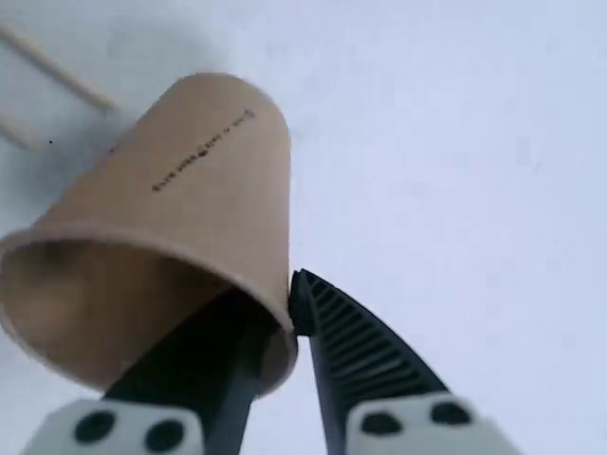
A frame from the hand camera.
The camera sees the point at (172, 74) at a depth of 19.0 cm.
From where the picture was taken, the point at (597, 83) is about 31.8 cm away.
As the crow flies, the point at (45, 89) to the point at (597, 83) is 35.7 cm.
Depth comparison of the point at (84, 231) and the point at (54, 98): the farther is the point at (54, 98).
Seen from the camera, the point at (524, 341) lies at a depth of 31.1 cm.
Along the camera's viewing axis, the point at (45, 89) is 17.2 cm out.
Seen from the camera, the point at (578, 274) lies at a depth of 33.1 cm.
The actual distance between the point at (172, 74) and the point at (84, 231) is close to 12.1 cm.
